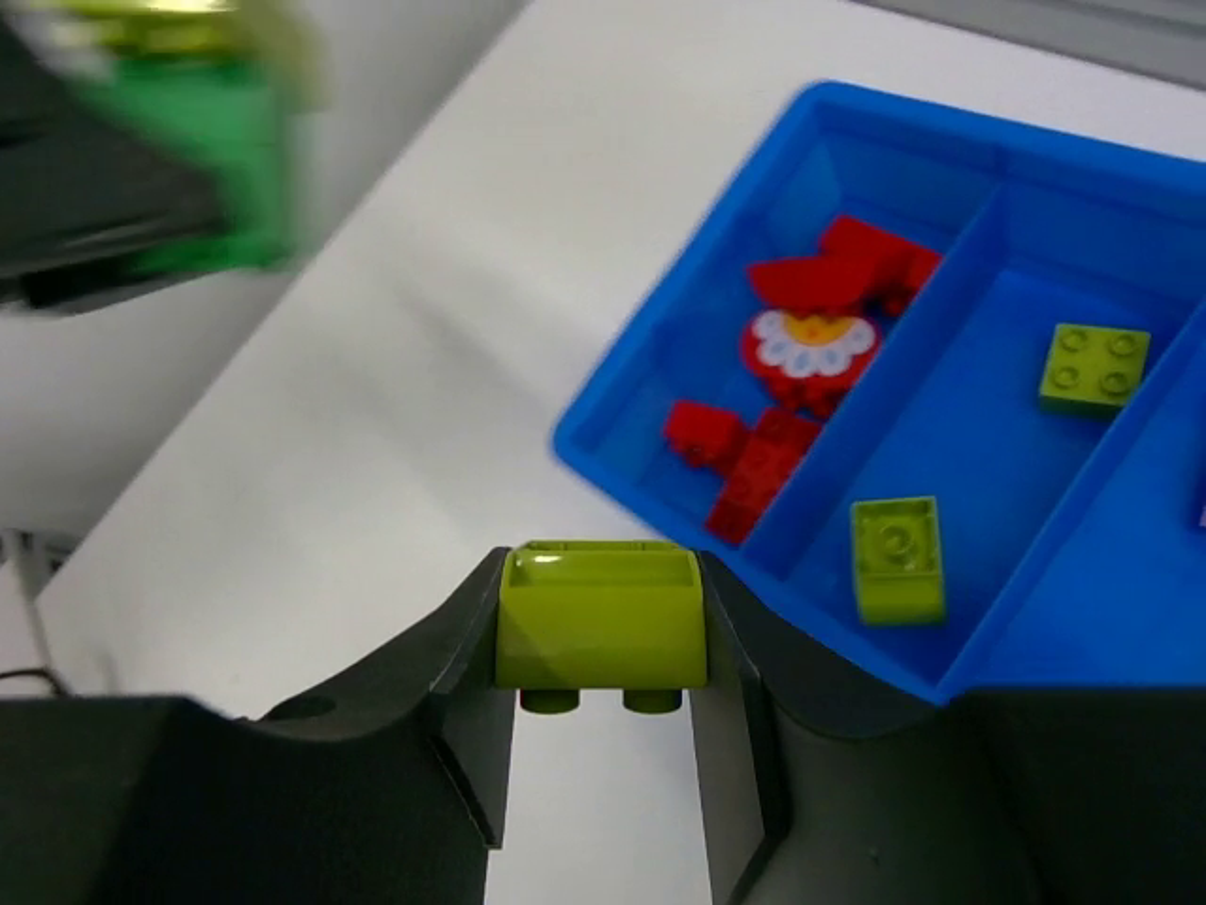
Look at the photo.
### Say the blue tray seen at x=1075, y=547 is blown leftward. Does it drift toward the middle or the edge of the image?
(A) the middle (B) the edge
(A)

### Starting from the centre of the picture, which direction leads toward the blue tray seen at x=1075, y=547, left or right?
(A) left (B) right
(B)

